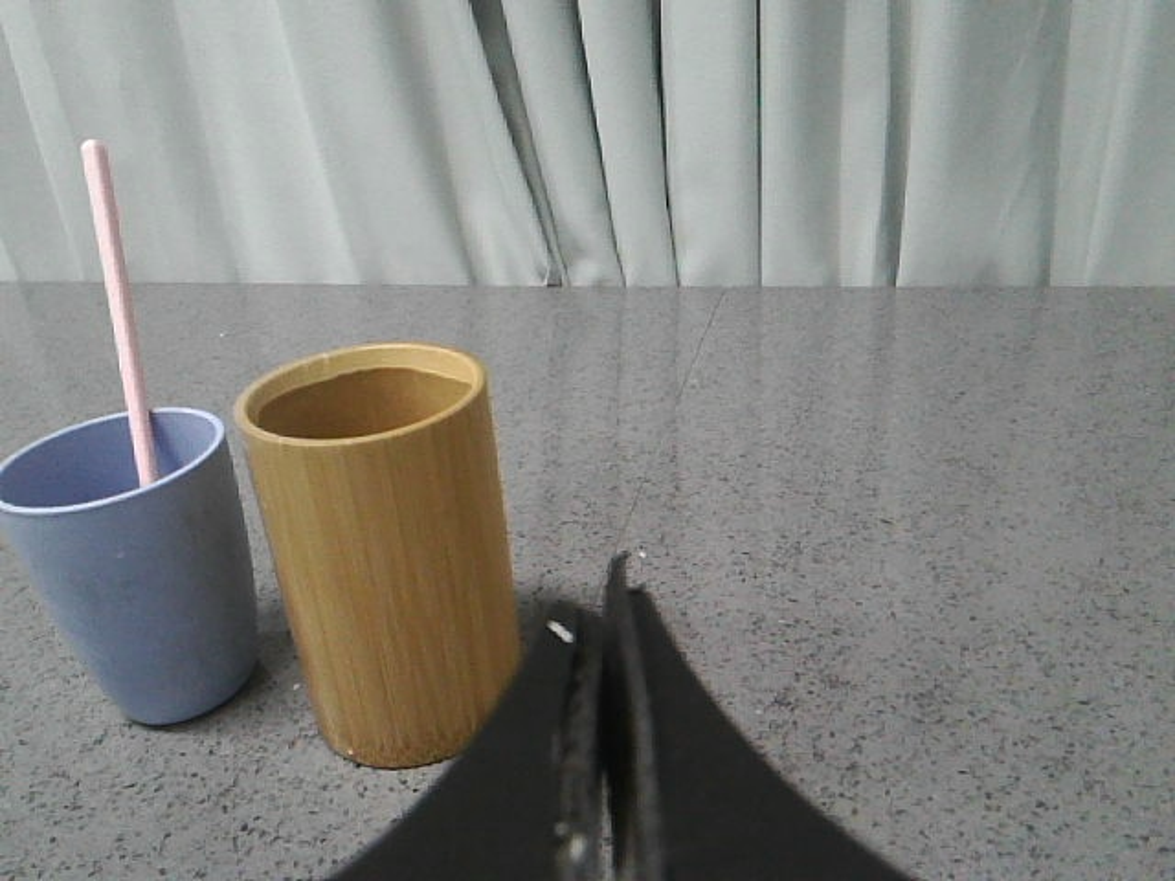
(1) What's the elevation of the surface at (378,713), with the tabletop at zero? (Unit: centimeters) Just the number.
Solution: 2.6
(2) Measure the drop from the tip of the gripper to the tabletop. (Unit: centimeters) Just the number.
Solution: 16.6
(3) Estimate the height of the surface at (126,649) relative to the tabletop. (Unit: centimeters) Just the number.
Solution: 4.3
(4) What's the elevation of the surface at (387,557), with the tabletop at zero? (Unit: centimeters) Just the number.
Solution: 8.9
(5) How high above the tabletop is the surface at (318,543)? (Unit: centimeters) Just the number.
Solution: 9.5
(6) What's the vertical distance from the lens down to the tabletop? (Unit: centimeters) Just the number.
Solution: 24.5
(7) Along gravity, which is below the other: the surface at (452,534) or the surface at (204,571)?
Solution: surface at (204,571)
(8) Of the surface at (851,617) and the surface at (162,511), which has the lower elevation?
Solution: surface at (851,617)
